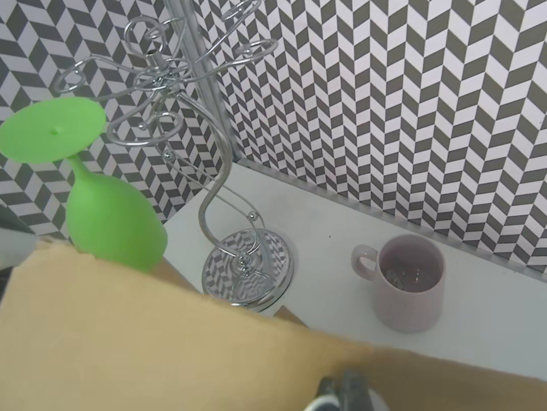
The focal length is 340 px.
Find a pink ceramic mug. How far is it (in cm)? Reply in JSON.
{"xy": [408, 274], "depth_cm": 50.6}
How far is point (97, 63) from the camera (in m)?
0.536
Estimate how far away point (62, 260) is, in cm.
10.4
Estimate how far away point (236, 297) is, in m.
0.524
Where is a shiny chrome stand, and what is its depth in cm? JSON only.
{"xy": [247, 274], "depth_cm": 55.5}
